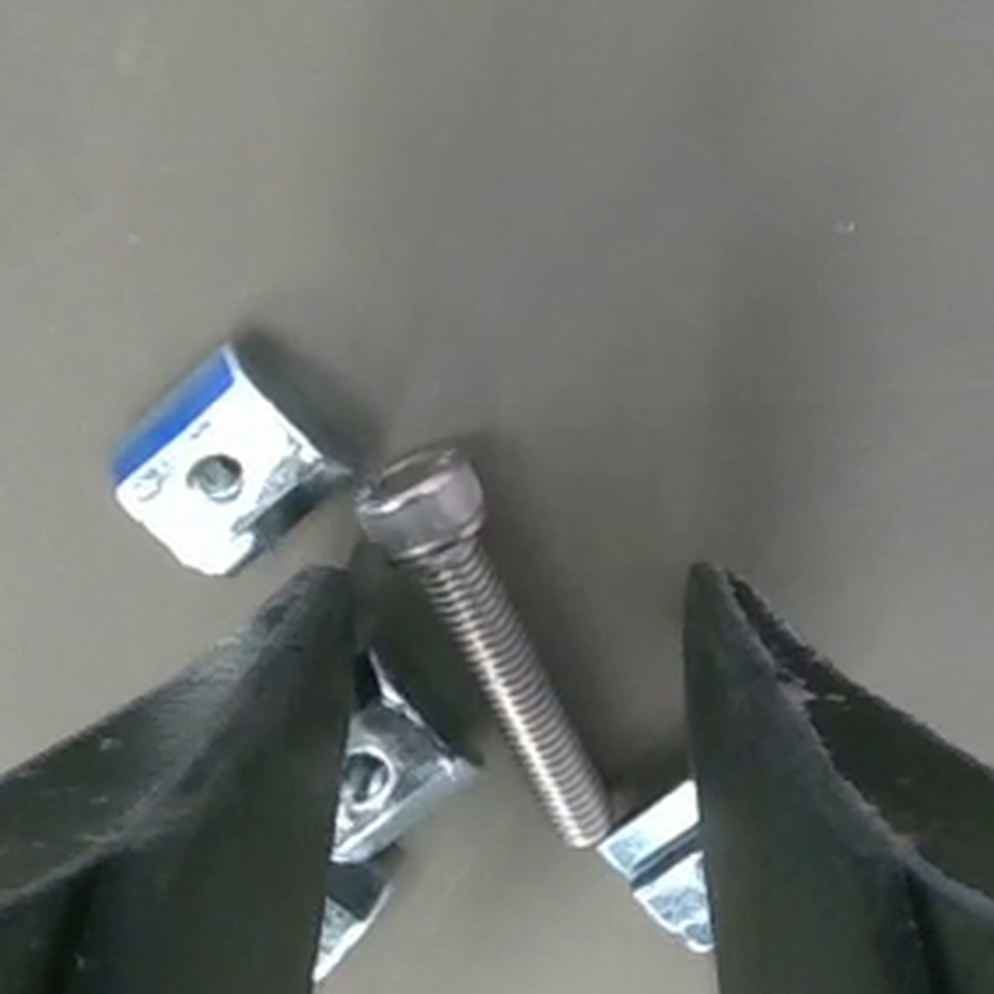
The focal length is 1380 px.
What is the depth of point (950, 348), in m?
0.142
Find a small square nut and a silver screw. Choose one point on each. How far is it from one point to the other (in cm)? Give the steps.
Small square nut: at (218, 470), depth ≈ 14.5 cm
Silver screw: at (421, 509), depth ≈ 14.4 cm
Gap in the image plane ≈ 2.2 cm
Depth gap = 14.5 - 14.4 = 0.1 cm
Straight-line distance = √(gap in the image plane² + depth gap²) = √(2.2² + 0.1²) = 2.2 cm
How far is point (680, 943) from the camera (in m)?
0.164
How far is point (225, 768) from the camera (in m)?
0.090
